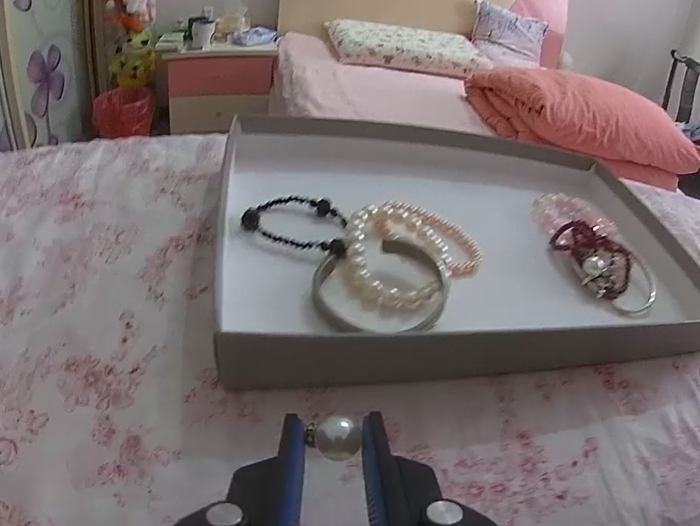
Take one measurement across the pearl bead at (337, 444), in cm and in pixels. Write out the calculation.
Physical span: about 1.3 cm
Edges: (337, 415), (337, 461)
Apparent span = 461 - 415 = 46 px
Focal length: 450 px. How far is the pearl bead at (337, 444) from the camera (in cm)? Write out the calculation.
Distance from the camera = focal length * physical span / apparent span = 450 * 1.3 / 46 = 12.7 cm
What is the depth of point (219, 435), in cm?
16.7
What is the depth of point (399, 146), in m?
0.327
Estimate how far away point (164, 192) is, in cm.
27.8
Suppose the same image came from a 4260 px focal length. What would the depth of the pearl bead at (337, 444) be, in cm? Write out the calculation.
Distance from the camera = focal length * physical span / apparent span = 4260 * 1.3 / 46 = 120.4 cm
